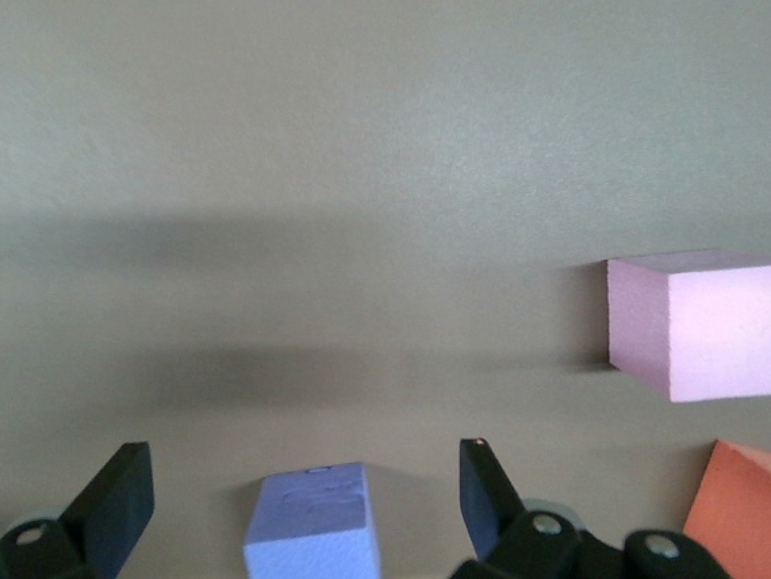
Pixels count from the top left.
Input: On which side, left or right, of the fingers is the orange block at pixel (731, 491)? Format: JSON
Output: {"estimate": "right"}
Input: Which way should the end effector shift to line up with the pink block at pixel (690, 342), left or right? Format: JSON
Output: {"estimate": "right"}
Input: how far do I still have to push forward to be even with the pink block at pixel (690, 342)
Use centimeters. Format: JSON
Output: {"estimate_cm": 7}
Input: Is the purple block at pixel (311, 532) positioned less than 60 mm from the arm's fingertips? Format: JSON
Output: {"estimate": false}
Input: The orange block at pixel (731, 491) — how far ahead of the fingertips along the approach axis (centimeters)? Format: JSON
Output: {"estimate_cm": 10}
